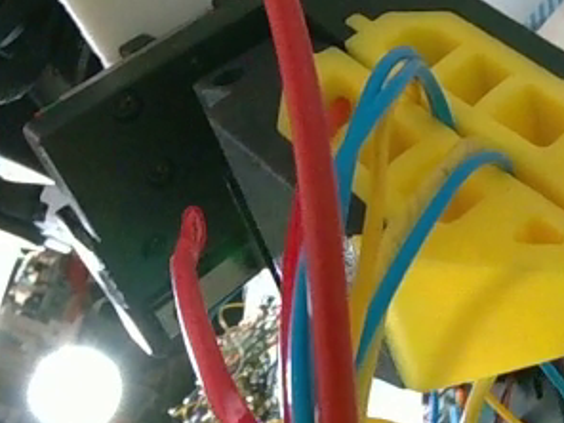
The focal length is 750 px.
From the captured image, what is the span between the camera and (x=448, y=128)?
0.12 m

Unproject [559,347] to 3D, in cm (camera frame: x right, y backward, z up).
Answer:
(4.1, -10.8, -2.0)

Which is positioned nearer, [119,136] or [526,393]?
[119,136]

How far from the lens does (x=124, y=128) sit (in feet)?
0.44

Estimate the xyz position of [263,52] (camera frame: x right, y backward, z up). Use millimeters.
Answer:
(-3, -135, 29)

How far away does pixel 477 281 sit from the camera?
10.3 centimetres

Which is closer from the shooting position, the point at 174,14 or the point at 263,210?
the point at 263,210

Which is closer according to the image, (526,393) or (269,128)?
(269,128)

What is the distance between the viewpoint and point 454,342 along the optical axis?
0.11 meters

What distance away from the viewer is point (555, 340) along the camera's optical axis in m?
0.11

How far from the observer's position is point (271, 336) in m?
0.89

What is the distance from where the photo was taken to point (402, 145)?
116 mm

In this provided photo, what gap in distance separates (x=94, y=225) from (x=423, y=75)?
6.5cm

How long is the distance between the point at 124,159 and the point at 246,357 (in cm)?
74.8

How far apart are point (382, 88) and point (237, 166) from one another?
2.9cm

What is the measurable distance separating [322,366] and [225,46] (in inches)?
3.26

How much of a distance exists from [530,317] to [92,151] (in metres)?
0.08

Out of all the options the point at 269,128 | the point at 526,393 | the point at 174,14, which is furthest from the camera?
the point at 526,393

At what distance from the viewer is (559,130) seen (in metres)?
0.12

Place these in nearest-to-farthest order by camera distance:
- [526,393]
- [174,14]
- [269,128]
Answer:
[269,128]
[174,14]
[526,393]

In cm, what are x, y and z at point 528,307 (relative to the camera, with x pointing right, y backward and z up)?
(3.5, -10.5, -1.4)

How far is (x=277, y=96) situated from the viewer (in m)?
0.12
